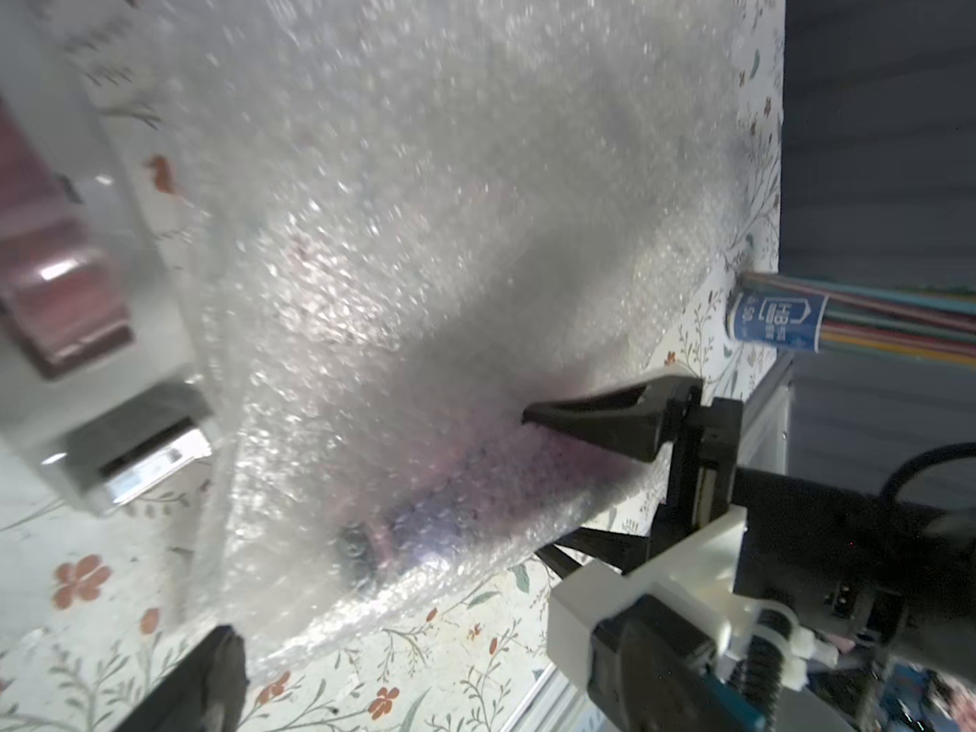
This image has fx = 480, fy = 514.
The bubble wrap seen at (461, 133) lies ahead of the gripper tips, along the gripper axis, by 188mm.
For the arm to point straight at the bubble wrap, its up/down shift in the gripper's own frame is 83mm up.
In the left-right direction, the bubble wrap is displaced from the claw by 17mm right.
